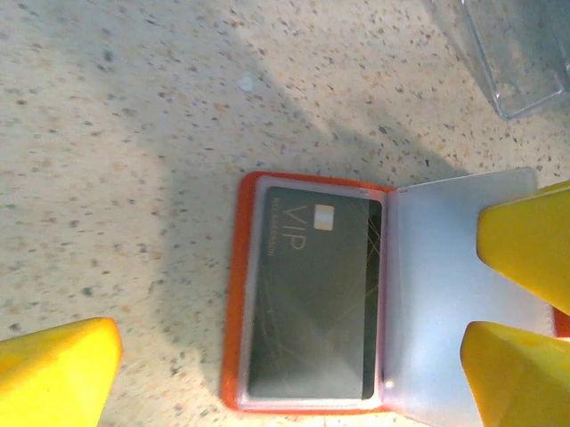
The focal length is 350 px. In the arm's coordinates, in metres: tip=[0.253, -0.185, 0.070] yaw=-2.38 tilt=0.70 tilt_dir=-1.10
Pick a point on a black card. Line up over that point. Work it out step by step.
Black card: pixel (312, 302)
Where the gripper would land: (261, 320)
Gap right in the picture: about 0.021 m
Gap up in the picture: about 0.008 m
Picture right, in the arm's axes = (cos(yaw), sin(yaw)) = (cos(-2.38), sin(-2.38)) = (-0.724, -0.690)
Picture up, in the arm's axes = (-sin(yaw), cos(yaw)) = (0.690, -0.724)
Move = gap right * picture right + gap up * picture up = 0.021 * (-0.724, -0.690) + 0.008 * (0.690, -0.724) = (-0.010, -0.020) m
Goal = tip + move = (0.253, -0.185) + (-0.010, -0.020) = (0.243, -0.205) m
Distance to move = sqrt((-0.010)^2 + (-0.020)^2) = 0.022 m
Lined up before moving (within 0.02 m)? 0.022 >= 0.02, so no
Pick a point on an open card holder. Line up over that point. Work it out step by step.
Open card holder: pixel (232, 294)
Where the gripper would land: (261, 320)
Gap right in the picture: about -0.012 m
Gap up in the picture: about 0.010 m
Picture right, in the arm's axes = (cos(yaw), sin(yaw)) = (cos(-2.38), sin(-2.38)) = (-0.724, -0.690)
Picture up, in the arm's axes = (-sin(yaw), cos(yaw)) = (0.690, -0.724)
Move = gap right * picture right + gap up * picture up = -0.012 * (-0.724, -0.690) + 0.010 * (0.690, -0.724) = (0.016, 0.001) m
Goal = tip + move = (0.253, -0.185) + (0.016, 0.001) = (0.269, -0.184) m
Distance to move = sqrt(0.016^2 + 0.001^2) = 0.016 m
Lined up before moving (within 0.02 m)? 0.016 < 0.02, so yes
